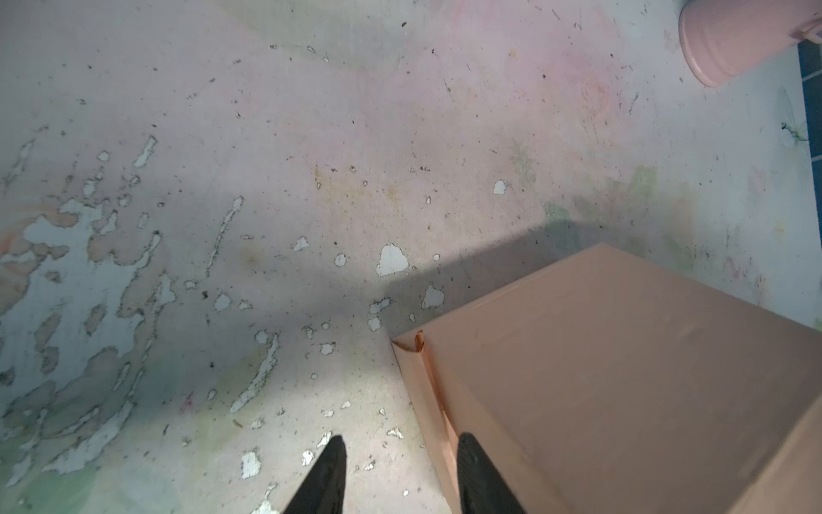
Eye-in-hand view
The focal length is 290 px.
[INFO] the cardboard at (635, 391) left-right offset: right 90 millimetres
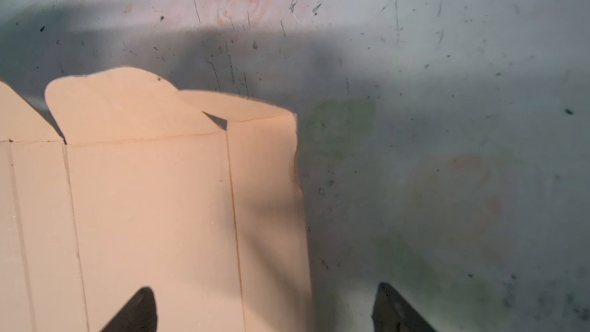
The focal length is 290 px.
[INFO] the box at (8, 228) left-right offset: left 158 millimetres
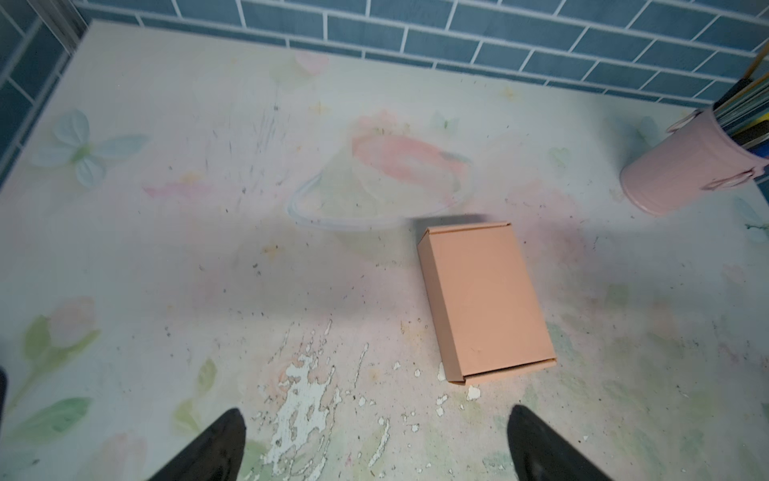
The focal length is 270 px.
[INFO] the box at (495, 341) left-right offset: right 124 millimetres
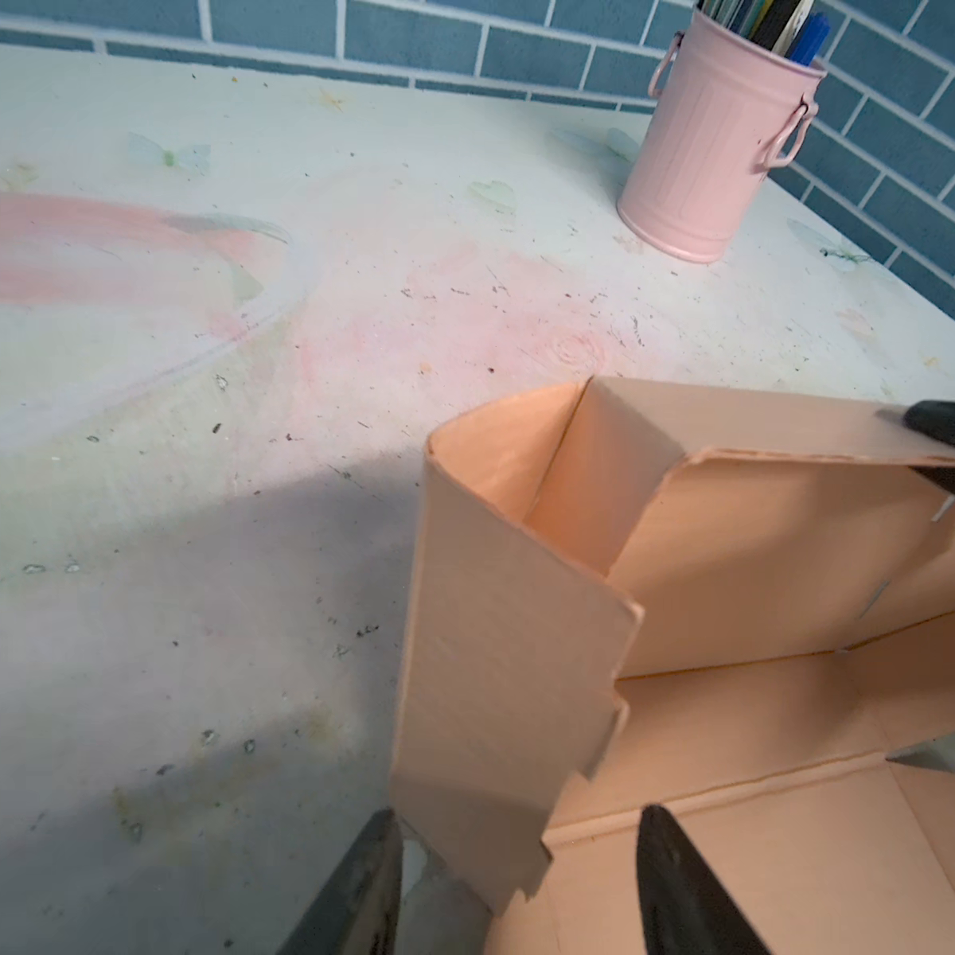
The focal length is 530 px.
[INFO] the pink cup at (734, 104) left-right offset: right 144 millimetres
